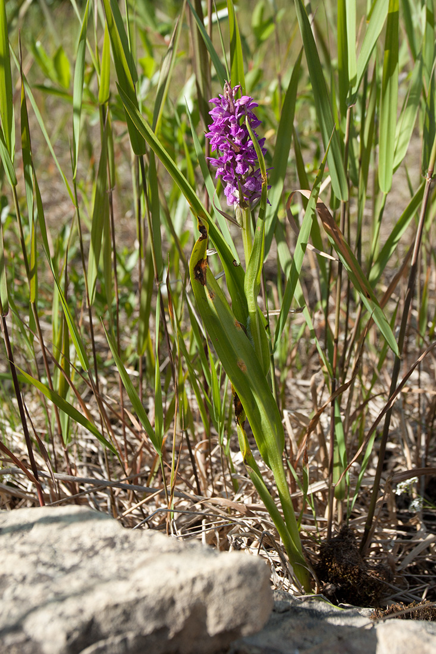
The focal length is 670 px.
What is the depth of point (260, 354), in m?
0.410
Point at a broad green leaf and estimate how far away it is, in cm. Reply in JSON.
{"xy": [236, 355], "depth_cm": 40.1}
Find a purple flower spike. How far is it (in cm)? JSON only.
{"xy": [235, 145], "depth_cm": 38.9}
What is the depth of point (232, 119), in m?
0.385
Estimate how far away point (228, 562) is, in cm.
32.9
